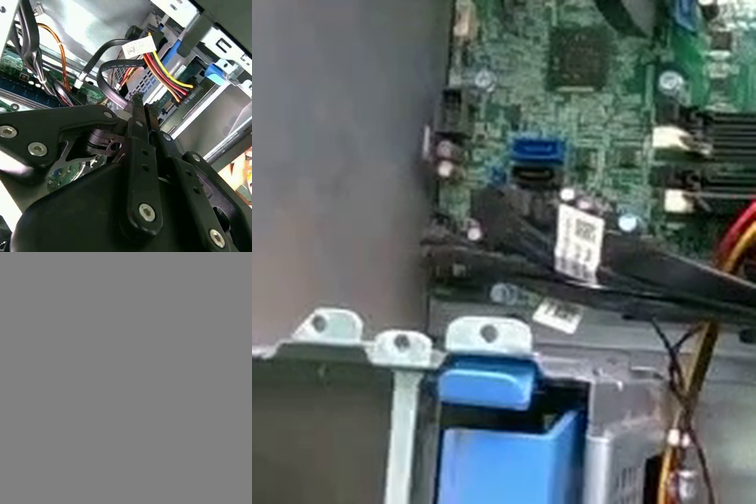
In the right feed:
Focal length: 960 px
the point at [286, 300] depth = 26.1 centimetres
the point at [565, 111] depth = 33.4 centimetres
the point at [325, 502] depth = 28.6 centimetres
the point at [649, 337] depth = 29.4 centimetres
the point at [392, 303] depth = 32.0 centimetres
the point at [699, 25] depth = 32.3 centimetres
